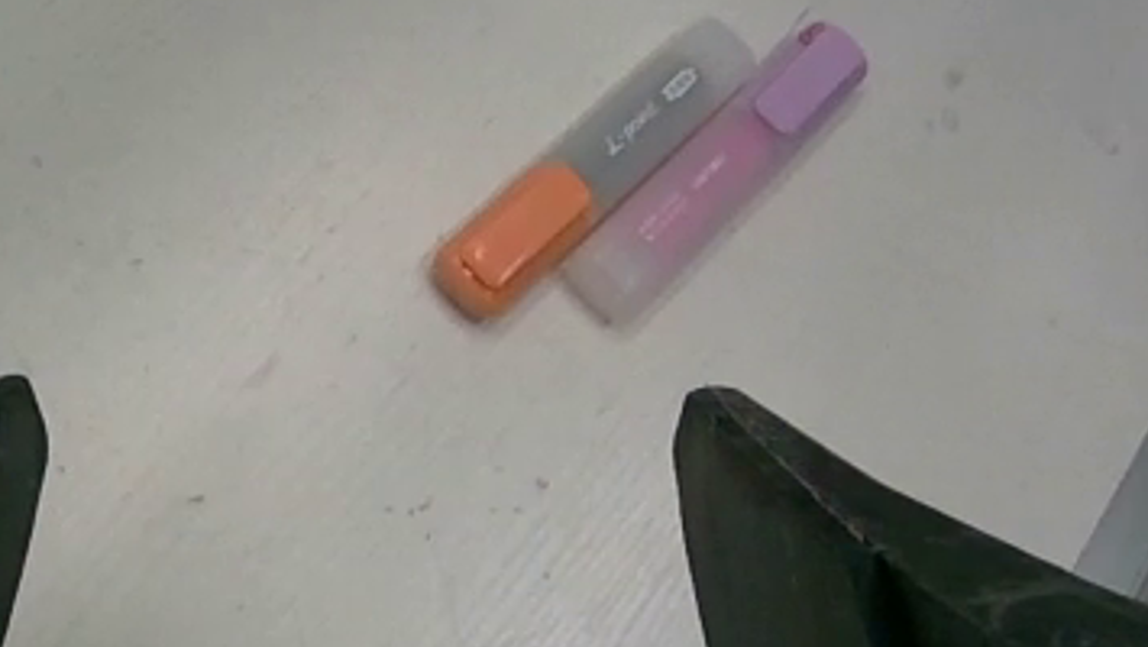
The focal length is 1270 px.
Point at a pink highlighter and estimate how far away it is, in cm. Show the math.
Pixel: (651, 241)
Edge pixels: (689, 141), (749, 200)
Size in the image = √((749 - 689)² + (200 - 141)²) = 84 px
Real size ≈ 2.4 cm
Depth = focal length · real size / size in the image = 1270 · 2.4 / 84 = 36.3 cm
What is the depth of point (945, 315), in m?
0.372
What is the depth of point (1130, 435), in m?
0.371
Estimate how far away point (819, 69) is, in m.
0.372
